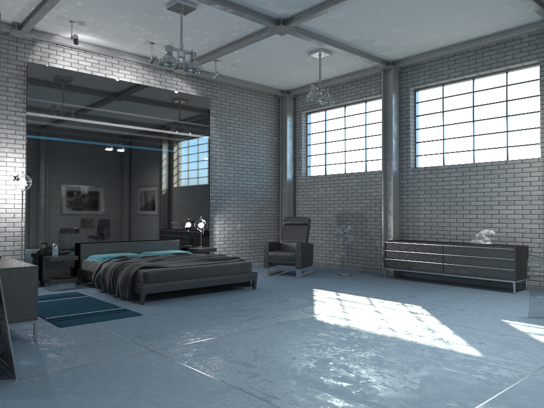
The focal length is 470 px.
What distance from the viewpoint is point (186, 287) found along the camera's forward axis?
640 centimetres

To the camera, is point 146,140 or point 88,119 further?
point 146,140

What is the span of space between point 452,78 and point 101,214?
6471 millimetres

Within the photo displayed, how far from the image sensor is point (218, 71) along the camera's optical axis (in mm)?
9453

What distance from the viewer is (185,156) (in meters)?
9.14

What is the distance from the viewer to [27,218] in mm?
7239

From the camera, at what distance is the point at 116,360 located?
3.72 meters

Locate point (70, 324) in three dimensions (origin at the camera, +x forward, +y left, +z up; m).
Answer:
(4.86, 2.07, -1.25)

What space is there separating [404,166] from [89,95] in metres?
5.73

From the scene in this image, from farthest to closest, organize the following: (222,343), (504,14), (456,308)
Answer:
(504,14) > (456,308) > (222,343)

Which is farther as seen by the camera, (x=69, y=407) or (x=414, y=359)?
(x=414, y=359)

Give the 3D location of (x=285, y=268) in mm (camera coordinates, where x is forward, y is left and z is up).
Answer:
(9973, -287, -1366)

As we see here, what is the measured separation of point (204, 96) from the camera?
964 centimetres

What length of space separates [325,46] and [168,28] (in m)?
2.50

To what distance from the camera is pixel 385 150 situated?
29.1 feet

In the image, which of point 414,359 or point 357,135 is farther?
point 357,135

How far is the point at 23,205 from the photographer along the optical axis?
7336 mm

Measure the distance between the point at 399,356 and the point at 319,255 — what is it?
257 inches

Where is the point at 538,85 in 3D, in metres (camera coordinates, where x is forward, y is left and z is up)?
(7.30, -4.14, 1.84)

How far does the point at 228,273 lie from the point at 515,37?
577 cm

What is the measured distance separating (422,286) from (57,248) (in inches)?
226

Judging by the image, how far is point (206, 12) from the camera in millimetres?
6655

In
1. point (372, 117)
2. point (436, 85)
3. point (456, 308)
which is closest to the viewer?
point (456, 308)
